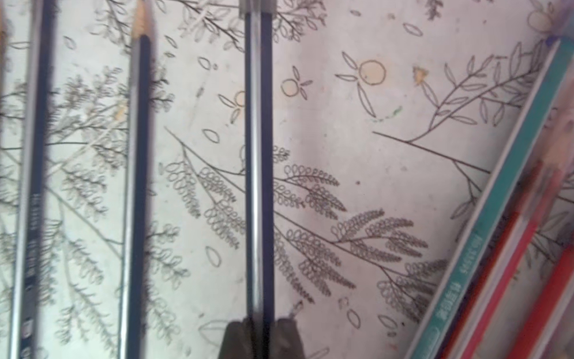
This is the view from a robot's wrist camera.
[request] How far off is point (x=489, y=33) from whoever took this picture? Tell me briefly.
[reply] The estimated depth of point (x=489, y=33) from the camera is 129 mm.
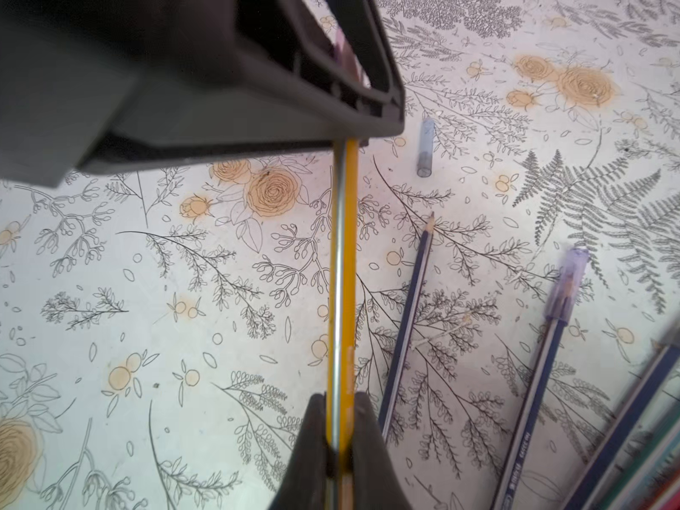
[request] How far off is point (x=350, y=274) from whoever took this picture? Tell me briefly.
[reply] The estimated depth of point (x=350, y=274) from the camera is 86 mm.
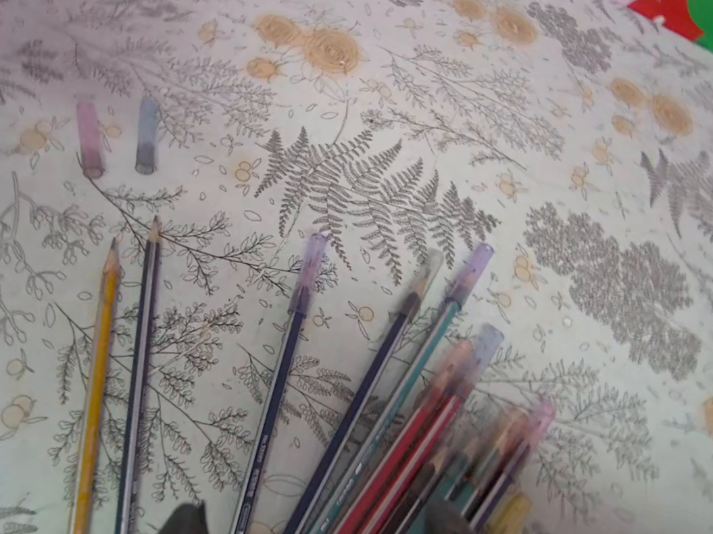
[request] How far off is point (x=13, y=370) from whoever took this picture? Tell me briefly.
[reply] The estimated depth of point (x=13, y=370) from the camera is 191 mm.
